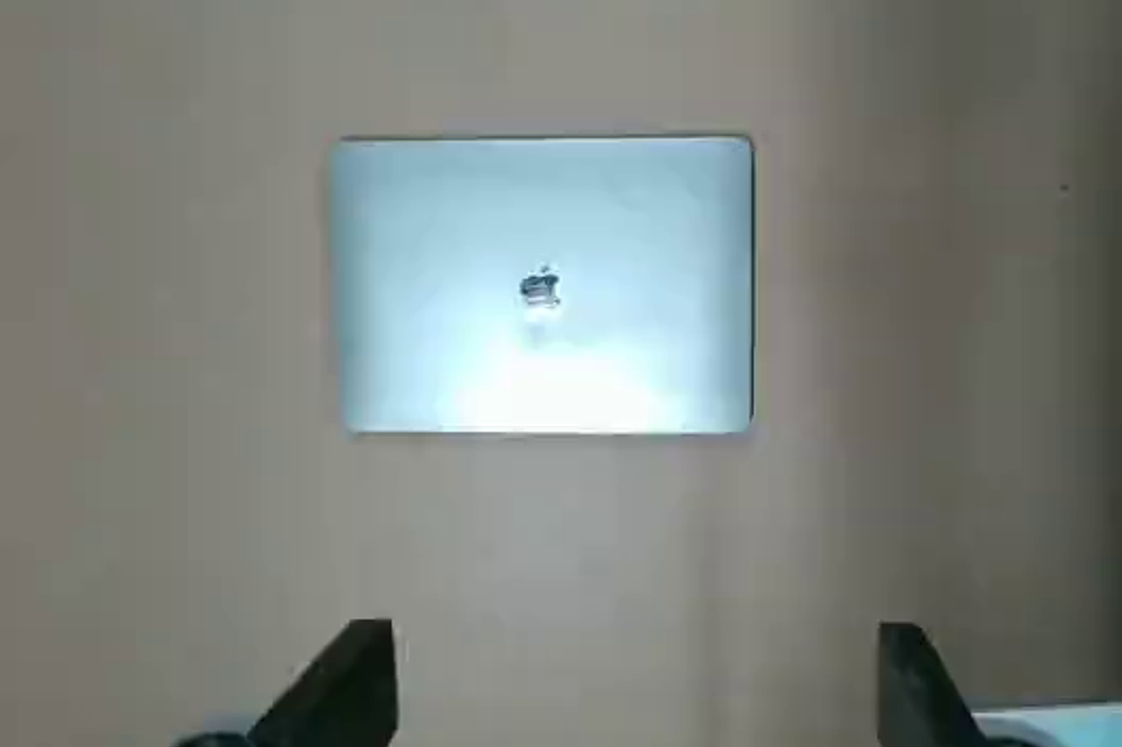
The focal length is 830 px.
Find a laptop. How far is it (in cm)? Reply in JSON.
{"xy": [533, 286], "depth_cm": 60.6}
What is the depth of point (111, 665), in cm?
64.5
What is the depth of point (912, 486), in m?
0.612
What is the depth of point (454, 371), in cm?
61.4
